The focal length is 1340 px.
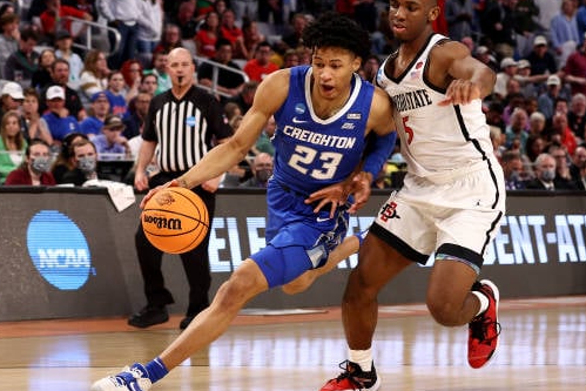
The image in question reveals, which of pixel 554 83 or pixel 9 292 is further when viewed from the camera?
pixel 554 83

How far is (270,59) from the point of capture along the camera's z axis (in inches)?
810

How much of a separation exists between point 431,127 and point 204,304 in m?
4.63

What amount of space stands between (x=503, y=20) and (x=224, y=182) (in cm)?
1176

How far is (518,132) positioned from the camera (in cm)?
2040

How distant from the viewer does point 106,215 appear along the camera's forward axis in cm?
1245

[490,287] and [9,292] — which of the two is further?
[9,292]

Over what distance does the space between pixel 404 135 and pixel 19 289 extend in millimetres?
5321

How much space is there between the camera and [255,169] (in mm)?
14761

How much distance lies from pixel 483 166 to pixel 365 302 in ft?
3.35

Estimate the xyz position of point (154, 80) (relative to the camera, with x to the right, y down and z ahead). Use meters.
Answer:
(-1.77, -1.47, 17.07)

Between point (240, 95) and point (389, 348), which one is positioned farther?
point (240, 95)

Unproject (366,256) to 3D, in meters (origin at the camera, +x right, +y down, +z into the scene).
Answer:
(0.42, 0.34, 7.54)

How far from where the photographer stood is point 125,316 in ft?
40.9

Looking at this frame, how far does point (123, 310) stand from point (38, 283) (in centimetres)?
92

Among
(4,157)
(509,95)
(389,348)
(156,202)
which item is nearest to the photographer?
(156,202)

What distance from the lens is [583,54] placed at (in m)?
24.8

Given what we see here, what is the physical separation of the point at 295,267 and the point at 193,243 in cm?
60

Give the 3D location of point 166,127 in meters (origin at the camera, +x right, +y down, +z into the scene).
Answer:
(-1.10, -0.59, 11.55)

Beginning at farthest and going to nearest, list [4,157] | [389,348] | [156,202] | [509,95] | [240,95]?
[509,95], [240,95], [4,157], [389,348], [156,202]

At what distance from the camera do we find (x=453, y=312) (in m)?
7.31

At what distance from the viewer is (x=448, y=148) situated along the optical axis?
24.6 ft

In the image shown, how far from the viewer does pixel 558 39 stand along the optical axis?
85.9ft
